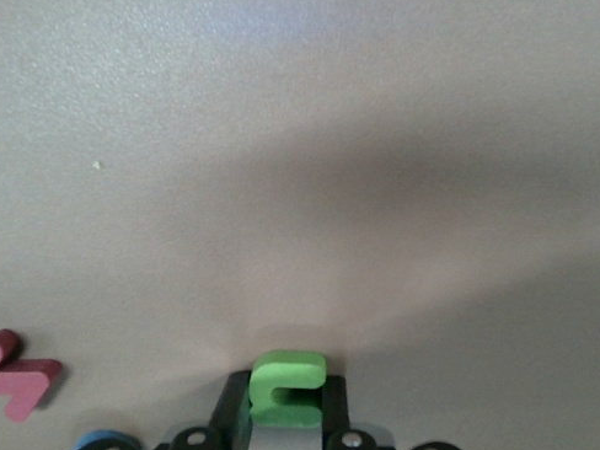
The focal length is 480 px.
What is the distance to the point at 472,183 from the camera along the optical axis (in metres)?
0.14

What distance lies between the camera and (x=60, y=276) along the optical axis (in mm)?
152

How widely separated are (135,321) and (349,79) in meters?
0.10

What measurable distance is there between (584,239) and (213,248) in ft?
0.37

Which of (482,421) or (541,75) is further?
(482,421)

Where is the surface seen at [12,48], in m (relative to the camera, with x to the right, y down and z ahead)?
(-0.081, -0.050, 0.138)

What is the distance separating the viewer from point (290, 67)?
0.14 metres

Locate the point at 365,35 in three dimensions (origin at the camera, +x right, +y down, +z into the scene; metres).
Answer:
(0.018, -0.053, 0.131)

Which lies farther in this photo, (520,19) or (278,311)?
(278,311)

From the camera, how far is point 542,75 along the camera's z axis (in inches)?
5.17

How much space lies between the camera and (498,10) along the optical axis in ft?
0.42

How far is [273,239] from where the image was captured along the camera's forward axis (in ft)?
0.48

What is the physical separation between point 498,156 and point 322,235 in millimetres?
57

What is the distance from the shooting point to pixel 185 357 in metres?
0.16

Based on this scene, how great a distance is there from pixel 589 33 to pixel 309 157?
0.09 meters

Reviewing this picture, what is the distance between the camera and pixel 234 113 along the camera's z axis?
0.14 meters

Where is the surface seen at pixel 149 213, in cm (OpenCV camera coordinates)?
(-4.6, -0.4, 14.6)

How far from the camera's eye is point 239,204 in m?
0.14

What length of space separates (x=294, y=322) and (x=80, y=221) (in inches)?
2.87

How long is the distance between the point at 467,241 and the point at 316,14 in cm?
7.9

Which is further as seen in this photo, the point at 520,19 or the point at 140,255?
the point at 140,255
